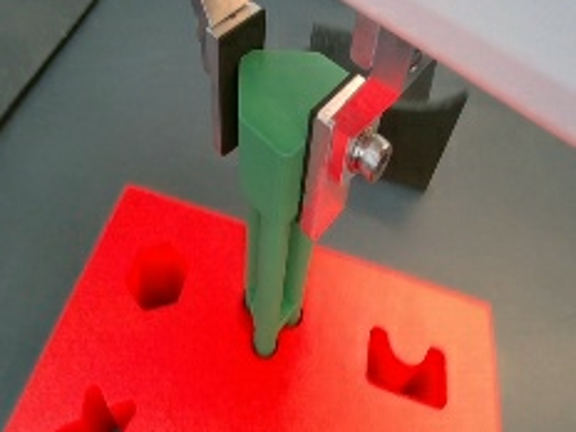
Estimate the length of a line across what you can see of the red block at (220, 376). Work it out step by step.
True size ≈ 23.7 cm
Opposite edges: (33, 376), (495, 376)
Size in pixels = 495 - 33 = 462 px
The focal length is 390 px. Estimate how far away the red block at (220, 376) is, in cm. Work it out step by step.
Depth = focal length × true size / size in pixels = 390 × 23.7 / 462 = 20.0 cm
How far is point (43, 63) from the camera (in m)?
0.375
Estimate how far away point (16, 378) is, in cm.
23.8
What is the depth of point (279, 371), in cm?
19.9
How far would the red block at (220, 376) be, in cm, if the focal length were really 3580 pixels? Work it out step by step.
Depth = focal length × true size / size in pixels = 3580 × 23.7 / 462 = 183.6 cm
